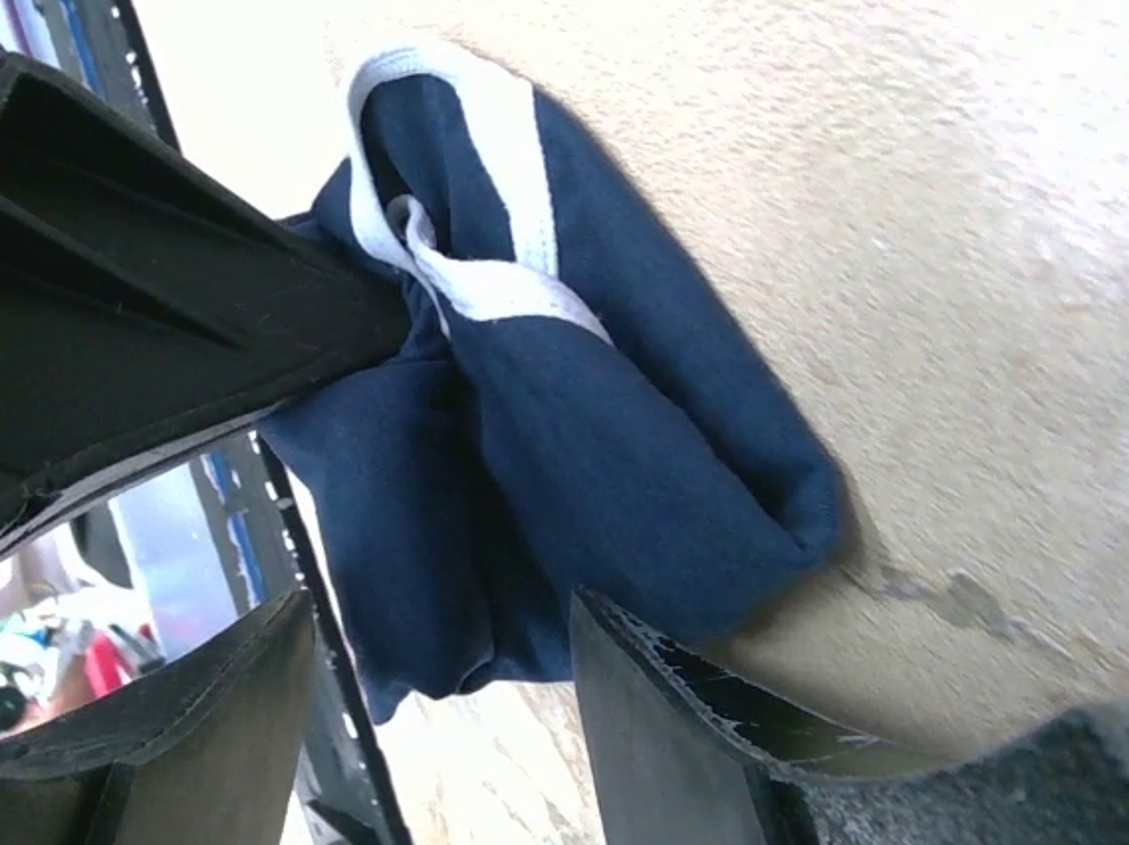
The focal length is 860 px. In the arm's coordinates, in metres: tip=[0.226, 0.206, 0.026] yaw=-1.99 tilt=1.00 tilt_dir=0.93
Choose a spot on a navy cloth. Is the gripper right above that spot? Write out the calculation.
Navy cloth: at (532, 463)
Spot straight below the gripper: (445, 602)
Offset right in the picture: about 0.005 m
Offset up in the picture: about 0.028 m
Picture right, in the arm's axes = (cos(yaw), sin(yaw)) = (cos(-1.99), sin(-1.99)) = (-0.407, -0.913)
Picture up, in the arm's axes = (-sin(yaw), cos(yaw)) = (0.913, -0.407)
Move = offset right * picture right + offset up * picture up = 0.005 * (-0.407, -0.913) + 0.028 * (0.913, -0.407) = (0.024, -0.016) m
Target = tip + move = (0.226, 0.206) + (0.024, -0.016) = (0.250, 0.190) m
Distance to move = sqrt(0.024^2 + (-0.016)^2) = 0.029 m
Lined up (within 0.02 m)? 0.029 >= 0.02, so no
